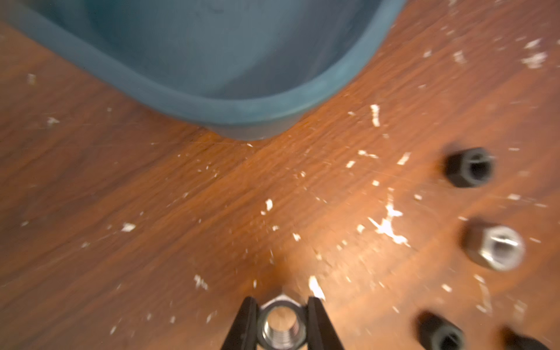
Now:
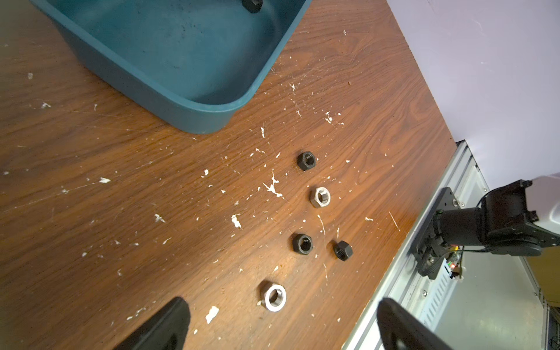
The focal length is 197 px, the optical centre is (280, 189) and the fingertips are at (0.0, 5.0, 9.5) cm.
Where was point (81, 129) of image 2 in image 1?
[95, 151]
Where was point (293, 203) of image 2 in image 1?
[427, 254]
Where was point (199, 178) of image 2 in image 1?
[257, 216]
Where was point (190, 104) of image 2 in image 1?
[207, 110]
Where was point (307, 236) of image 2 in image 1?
[453, 329]
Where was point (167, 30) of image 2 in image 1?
out of view
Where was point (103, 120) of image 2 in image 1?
[120, 133]
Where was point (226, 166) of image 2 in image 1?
[304, 191]
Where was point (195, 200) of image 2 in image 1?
[252, 254]
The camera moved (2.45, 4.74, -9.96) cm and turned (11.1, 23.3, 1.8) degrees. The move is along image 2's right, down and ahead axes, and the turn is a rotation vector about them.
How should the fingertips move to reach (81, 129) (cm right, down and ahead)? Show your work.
Same point in image 1: (95, 151)
Lens distortion: small
Corrected for the turn = (95, 151) rotated by (-11.1, -23.3, -1.8) degrees = (-163, 188)
Disparity in x = -163 - 81 = -244 px
Pixels from centre = -163 - 280 = -443 px
Depth = (focal length × move right - pixels from centre × move ahead) / disparity = (197 × 2.45 - (-443) × (-9.96)) / (-244) = (482.65 - 4412.28) / (-244) = -3929.63 / (-244) = 16.1 cm
Right of the camera ≈ -16.3 cm
Down from the camera ≈ -4.7 cm
From the fingertips = (right, down, depth) - fingertips = (-16.3, -4.7, 16.1) - (0.0, 5.0, 9.5) = (-16.3, -9.7, 6.6) cm
Between the fingers? no
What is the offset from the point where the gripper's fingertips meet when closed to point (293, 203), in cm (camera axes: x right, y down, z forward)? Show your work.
Same point in image 1: (427, 254)
Lens distortion: small
Corrected for the turn = (427, 254) rotated by (-11.1, -23.3, -1.8) degrees = (335, 280)
Disparity in y = 280 - 203 = 77 px
Pixels from centre = 280 - 189 = 91 px
Depth = (focal length × move down - pixels from centre × move ahead) / disparity = (197 × 4.74 - 91 × (-9.96)) / 77 = (933.78 - (-906.36)) / 77 = 1840.14 / 77 = 23.9 cm
Right of the camera ≈ 1.6 cm
Down from the camera ≈ 1.5 cm
From the fingertips = (right, down, depth) - fingertips = (1.6, 1.5, 23.9) - (0.0, 5.0, 9.5) = (1.6, -3.5, 14.4) cm
Between the fingers? no
